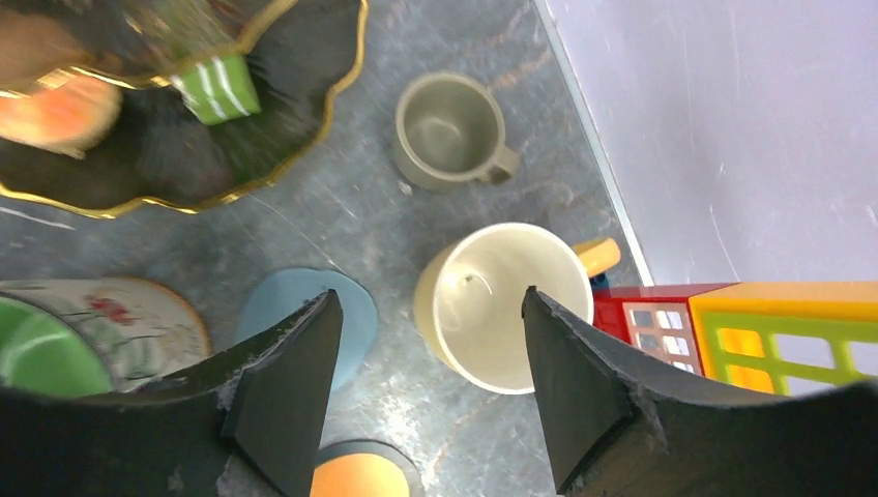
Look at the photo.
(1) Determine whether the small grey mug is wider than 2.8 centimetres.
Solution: Yes.
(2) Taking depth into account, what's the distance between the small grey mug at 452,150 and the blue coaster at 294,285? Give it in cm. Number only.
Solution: 14.0
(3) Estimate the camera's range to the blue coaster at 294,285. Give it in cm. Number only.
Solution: 28.5
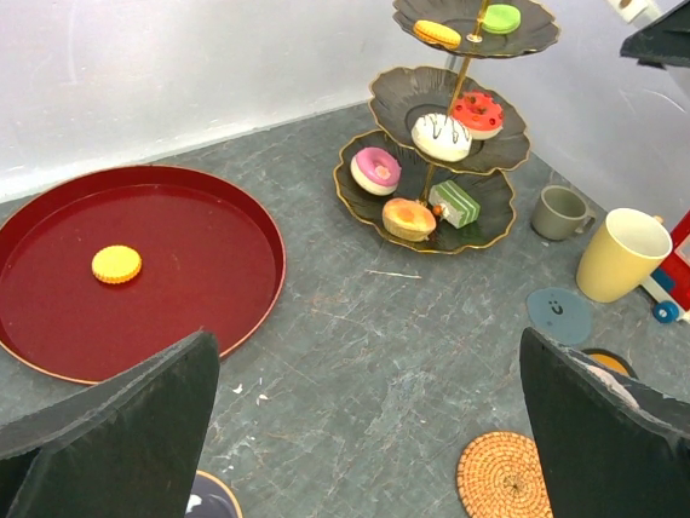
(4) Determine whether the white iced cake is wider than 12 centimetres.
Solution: No.
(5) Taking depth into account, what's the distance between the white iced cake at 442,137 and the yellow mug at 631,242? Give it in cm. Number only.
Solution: 26.9
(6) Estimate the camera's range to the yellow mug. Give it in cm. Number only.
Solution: 63.1
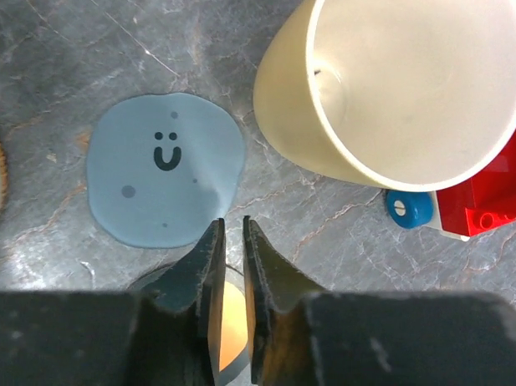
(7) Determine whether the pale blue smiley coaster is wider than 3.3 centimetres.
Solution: Yes.
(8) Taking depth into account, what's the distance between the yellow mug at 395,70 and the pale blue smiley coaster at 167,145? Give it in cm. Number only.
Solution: 11.9
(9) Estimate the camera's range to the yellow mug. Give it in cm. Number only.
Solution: 16.8
